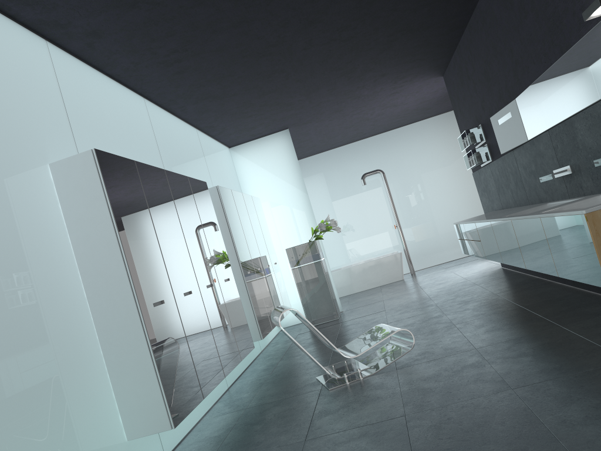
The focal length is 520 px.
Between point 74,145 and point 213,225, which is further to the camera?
point 213,225

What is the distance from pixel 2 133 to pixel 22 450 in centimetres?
208

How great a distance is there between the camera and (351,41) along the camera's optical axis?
6738mm

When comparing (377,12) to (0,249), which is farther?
(377,12)

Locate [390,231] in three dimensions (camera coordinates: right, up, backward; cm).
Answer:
(240, 15, -1386)

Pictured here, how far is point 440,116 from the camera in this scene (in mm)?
13651

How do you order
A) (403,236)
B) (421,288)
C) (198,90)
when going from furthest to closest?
(403,236), (421,288), (198,90)

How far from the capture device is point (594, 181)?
4.91 metres

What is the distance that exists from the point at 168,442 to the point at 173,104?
4.44 metres

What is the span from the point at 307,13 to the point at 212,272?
118 inches

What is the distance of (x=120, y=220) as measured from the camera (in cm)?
404

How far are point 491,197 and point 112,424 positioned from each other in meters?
7.19

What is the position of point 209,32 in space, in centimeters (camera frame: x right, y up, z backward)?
(-93, 210, -533)

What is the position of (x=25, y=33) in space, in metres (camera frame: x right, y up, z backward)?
(-2.25, 1.67, -4.27)

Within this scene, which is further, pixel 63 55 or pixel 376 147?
pixel 376 147

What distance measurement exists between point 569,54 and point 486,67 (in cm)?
263

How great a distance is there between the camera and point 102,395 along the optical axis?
383cm

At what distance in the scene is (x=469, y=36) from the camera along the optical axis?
7517 mm

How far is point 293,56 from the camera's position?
6666 mm

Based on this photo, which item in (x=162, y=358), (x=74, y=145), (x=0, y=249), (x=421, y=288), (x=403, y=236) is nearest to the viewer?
(x=0, y=249)

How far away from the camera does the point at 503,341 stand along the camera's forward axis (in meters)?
4.94

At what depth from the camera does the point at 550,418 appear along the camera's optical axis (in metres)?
3.07

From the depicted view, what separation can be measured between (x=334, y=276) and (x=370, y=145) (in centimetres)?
373
